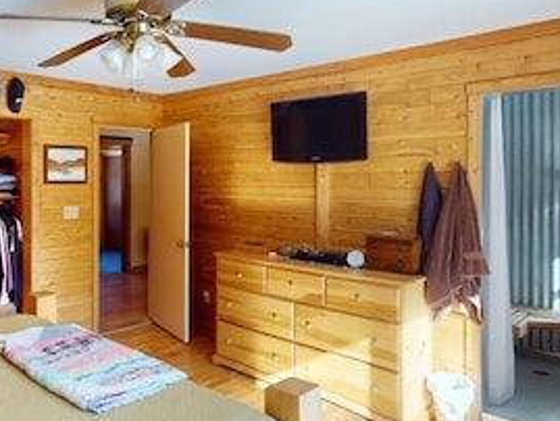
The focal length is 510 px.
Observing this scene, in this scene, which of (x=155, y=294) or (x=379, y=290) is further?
(x=155, y=294)

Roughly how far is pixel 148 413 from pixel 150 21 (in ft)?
4.50

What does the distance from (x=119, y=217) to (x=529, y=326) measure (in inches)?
200

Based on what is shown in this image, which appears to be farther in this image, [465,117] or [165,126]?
[165,126]

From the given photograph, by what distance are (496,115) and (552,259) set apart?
183cm

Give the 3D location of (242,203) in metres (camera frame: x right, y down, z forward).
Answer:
(-0.37, -0.07, 4.41)

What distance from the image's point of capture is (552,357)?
15.4ft

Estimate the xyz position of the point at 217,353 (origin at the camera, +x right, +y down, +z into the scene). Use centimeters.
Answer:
(-53, 109, 400)

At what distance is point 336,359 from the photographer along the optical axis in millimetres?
3447

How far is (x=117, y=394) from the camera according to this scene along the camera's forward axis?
1609 mm

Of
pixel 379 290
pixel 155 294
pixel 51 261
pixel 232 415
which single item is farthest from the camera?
pixel 155 294

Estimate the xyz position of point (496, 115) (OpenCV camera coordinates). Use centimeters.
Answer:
(119, -58, 344)

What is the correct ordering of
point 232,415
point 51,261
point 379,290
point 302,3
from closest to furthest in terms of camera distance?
point 232,415
point 302,3
point 379,290
point 51,261

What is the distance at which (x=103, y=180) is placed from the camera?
7.37 m

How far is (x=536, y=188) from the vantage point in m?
4.83

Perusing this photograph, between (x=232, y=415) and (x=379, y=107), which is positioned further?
(x=379, y=107)

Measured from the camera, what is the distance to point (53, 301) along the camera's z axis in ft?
8.29

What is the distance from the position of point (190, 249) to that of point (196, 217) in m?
0.31

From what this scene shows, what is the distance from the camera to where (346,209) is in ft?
12.7

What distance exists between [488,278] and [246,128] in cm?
199

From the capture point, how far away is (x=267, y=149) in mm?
4200

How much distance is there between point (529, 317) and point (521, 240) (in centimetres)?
67

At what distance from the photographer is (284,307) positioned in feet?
11.9
